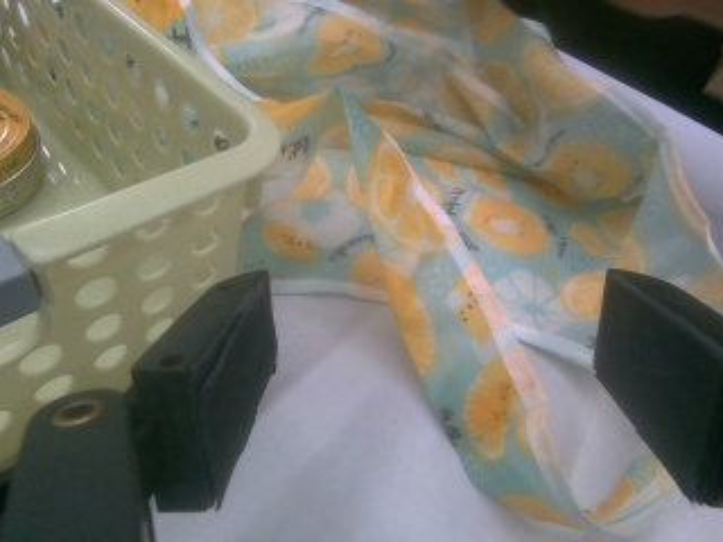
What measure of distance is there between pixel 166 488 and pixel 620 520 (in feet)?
0.485

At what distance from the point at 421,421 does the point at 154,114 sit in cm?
13.6

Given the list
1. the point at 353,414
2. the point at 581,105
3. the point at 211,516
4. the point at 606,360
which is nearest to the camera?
the point at 606,360

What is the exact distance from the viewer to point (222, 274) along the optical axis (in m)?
0.153

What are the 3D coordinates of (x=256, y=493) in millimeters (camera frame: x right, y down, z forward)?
(-31, 66, 147)

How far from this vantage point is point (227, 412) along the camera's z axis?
0.253ft

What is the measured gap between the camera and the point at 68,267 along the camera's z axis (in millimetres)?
104

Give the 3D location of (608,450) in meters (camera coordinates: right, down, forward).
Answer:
(0.095, 0.069, 0.182)

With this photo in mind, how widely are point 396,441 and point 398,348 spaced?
1.49 inches

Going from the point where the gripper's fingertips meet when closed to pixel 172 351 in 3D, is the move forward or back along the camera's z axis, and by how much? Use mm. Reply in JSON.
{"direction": "back", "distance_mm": 42}

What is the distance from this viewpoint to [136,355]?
0.142 m

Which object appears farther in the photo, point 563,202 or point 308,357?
point 563,202

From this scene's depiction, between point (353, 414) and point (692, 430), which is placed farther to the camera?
point (353, 414)

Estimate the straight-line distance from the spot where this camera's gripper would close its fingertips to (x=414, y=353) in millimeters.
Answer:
64

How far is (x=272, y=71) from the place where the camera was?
249 millimetres

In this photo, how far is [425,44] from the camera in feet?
0.839

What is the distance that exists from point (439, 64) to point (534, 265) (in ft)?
0.392

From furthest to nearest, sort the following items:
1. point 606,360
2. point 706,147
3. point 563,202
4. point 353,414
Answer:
point 706,147
point 563,202
point 353,414
point 606,360

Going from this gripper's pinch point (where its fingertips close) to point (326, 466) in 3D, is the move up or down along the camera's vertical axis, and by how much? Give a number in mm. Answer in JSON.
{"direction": "down", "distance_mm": 55}

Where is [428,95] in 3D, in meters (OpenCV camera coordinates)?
(0.037, -0.096, 0.268)

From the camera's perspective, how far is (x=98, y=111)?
0.185m

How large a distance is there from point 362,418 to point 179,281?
0.077 m

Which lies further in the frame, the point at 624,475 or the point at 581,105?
the point at 581,105

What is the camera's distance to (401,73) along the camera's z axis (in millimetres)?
261

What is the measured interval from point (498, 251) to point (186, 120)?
0.148m

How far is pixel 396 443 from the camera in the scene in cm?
16.6

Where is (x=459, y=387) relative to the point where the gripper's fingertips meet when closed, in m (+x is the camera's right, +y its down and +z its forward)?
(0.017, 0.032, 0.051)
